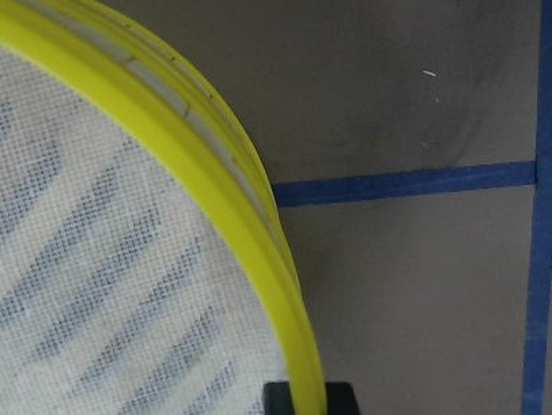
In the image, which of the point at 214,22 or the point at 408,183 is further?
the point at 408,183

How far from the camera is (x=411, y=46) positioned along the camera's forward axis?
0.23 meters

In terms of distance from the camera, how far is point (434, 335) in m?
0.27

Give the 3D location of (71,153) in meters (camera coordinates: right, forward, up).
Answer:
(-0.047, 0.143, 0.013)

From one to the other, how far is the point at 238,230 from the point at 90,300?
58 mm

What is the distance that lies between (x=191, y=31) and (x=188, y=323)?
0.11 metres

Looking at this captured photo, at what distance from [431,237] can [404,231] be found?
0.01 m

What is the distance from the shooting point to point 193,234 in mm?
152

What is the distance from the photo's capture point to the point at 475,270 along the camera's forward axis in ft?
0.86

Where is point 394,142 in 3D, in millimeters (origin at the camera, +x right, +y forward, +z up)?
(46, 243, 25)

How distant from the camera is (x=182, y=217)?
151 mm

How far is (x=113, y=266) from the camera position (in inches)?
6.10

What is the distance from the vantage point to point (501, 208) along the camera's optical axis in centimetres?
25.5

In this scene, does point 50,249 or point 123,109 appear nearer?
point 123,109

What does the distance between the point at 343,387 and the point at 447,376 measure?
0.456ft

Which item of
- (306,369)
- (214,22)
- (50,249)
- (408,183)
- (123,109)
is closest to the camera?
(123,109)

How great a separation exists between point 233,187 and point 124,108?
0.03 metres

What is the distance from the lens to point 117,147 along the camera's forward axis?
0.14m

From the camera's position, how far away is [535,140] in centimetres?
24.8

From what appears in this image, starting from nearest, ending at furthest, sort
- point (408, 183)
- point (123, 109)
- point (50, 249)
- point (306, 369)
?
1. point (123, 109)
2. point (306, 369)
3. point (50, 249)
4. point (408, 183)

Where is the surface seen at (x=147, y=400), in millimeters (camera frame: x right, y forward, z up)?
(-34, 167, -51)
